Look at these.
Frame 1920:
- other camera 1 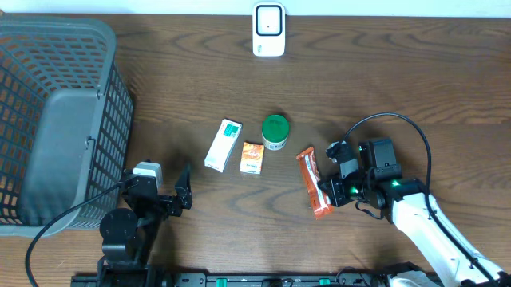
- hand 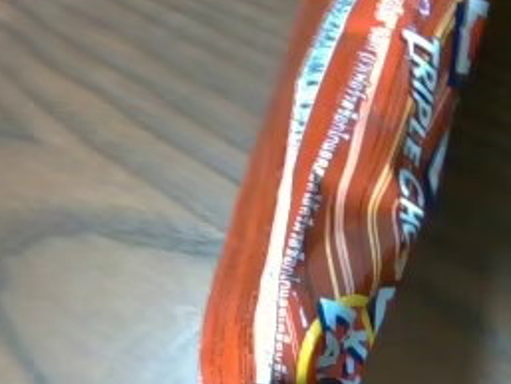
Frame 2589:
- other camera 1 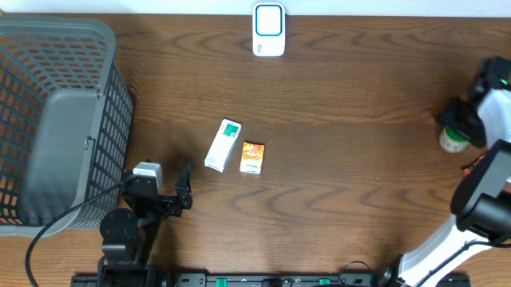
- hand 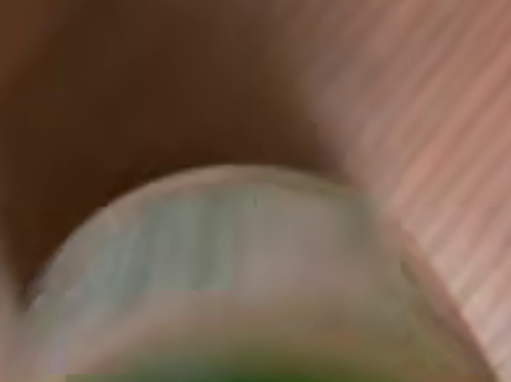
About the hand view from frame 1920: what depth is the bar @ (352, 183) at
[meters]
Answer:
0.096
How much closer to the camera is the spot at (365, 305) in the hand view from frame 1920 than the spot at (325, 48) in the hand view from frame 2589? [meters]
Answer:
0.047
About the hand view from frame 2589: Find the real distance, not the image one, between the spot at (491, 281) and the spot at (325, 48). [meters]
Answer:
0.053
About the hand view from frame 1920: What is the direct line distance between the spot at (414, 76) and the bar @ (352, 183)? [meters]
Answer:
0.020
